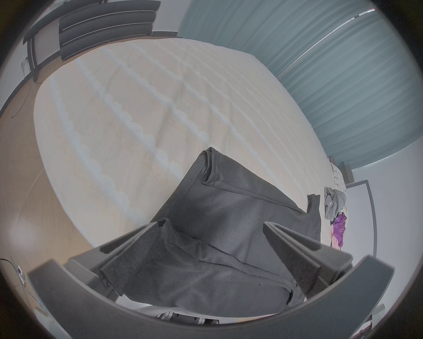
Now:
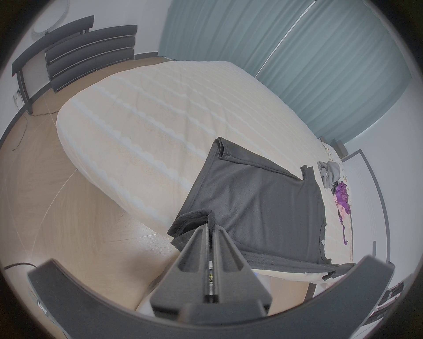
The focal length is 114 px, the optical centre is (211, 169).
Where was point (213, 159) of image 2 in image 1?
[192, 183]
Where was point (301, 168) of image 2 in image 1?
[308, 197]
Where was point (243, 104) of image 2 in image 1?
[258, 103]
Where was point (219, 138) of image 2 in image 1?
[210, 150]
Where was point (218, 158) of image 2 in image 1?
[200, 183]
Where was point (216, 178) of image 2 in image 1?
[190, 215]
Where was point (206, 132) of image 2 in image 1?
[194, 136]
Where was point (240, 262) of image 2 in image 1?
on the gripper
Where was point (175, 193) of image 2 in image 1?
[123, 229]
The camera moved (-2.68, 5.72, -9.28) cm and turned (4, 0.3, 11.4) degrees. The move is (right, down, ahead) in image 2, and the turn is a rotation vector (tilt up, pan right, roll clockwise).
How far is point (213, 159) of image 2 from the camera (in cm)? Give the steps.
Same point in image 1: (192, 183)
Lens distortion: small
Without the rotation = (192, 183) rotated by (-4, -0.3, -11.4) degrees = (195, 195)
Shift in y = 195 − 159 = 36 px
Pixels from centre = 195 − 169 = 26 px
Depth = (focal length × move down − pixels from centre × move ahead) / shift = (114 × 5.72 − 26 × (-9.28)) / 36 = (652.08 − (-241.28)) / 36 = 893.36 / 36 = 24.8 cm
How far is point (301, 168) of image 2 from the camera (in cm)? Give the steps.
Same point in image 1: (308, 197)
Lens distortion: too large to triangulate
Depth ≈ 43.0 cm
